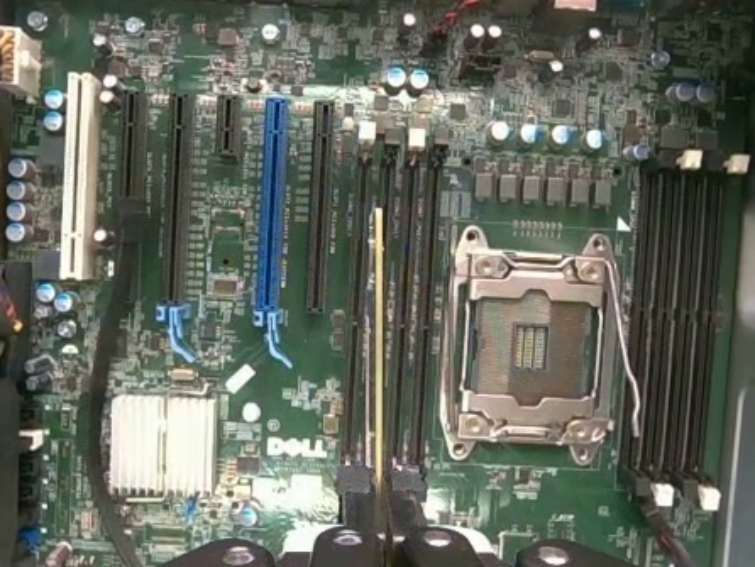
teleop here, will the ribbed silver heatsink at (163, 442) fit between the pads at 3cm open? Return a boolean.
False

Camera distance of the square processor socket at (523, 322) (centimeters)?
Around 29cm

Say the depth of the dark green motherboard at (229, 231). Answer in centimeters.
Around 29cm

